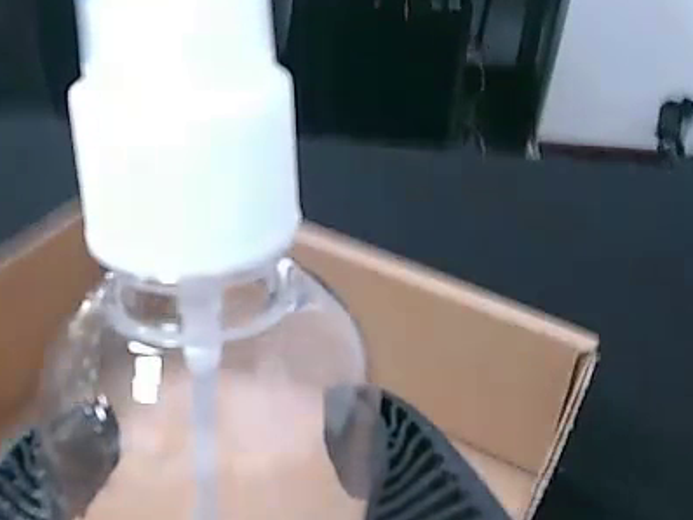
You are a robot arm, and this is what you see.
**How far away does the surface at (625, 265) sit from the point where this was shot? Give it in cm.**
around 32 cm

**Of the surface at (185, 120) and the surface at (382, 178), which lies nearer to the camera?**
the surface at (185, 120)

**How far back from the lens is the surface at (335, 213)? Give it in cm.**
around 33 cm

